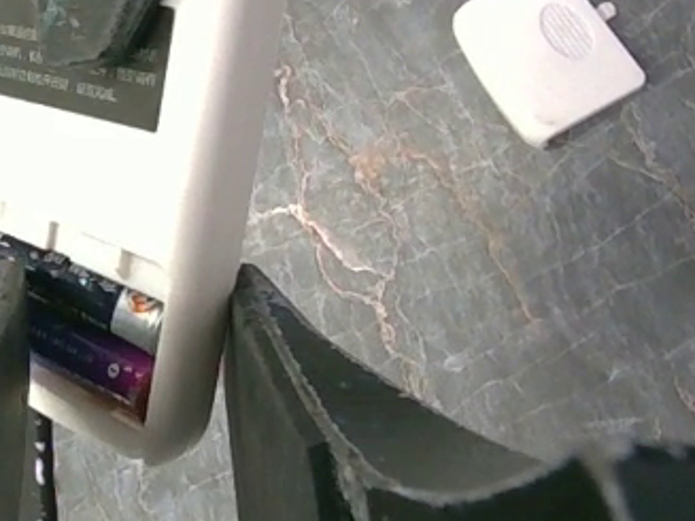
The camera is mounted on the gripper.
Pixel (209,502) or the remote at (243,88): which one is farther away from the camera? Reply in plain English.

In terms of distance to the camera, between pixel (209,502) and the remote at (243,88) the larger belongs to pixel (209,502).

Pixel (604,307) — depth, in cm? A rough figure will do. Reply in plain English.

Pixel (604,307) lies at roughly 27 centimeters from the camera.

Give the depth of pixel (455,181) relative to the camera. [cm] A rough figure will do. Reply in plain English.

Pixel (455,181) has a depth from the camera of 29 centimeters.

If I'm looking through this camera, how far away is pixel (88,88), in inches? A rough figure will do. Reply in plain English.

Looking through the camera, pixel (88,88) is about 5 inches away.

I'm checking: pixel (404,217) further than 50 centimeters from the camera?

Nope

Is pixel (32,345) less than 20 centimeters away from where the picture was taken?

Yep

